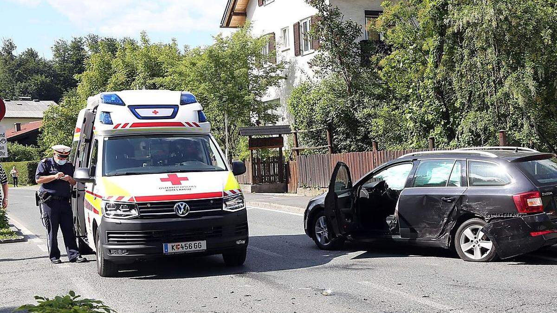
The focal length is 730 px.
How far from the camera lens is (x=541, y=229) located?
878cm

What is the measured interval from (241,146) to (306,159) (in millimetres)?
6771

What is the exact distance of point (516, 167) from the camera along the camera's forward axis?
360 inches

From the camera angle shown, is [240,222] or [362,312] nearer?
[362,312]

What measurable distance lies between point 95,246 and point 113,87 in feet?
126

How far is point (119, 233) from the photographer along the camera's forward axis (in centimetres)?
893

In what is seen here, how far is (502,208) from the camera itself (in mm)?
9016

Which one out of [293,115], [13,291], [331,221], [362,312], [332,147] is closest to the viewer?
[362,312]

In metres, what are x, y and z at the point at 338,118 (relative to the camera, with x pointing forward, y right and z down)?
(27.17, 2.23, -1.42)

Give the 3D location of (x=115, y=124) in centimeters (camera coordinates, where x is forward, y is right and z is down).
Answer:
(1017, -228, -44)

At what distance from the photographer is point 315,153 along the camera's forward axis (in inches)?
1116

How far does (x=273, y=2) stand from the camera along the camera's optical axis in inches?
1383

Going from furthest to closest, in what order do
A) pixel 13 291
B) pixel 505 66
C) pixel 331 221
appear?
pixel 505 66
pixel 331 221
pixel 13 291

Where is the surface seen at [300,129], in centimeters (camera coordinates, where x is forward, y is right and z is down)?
(2852, 85, -106)

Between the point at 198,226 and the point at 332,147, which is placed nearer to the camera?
the point at 198,226

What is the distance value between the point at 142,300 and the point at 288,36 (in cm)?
2740

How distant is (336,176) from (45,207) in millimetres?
4353

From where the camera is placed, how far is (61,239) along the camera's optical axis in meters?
14.6

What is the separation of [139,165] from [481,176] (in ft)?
14.9

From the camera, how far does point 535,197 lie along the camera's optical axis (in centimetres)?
887

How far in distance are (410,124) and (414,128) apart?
0.23m

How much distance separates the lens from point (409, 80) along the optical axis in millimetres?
23625

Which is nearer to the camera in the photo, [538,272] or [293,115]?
[538,272]
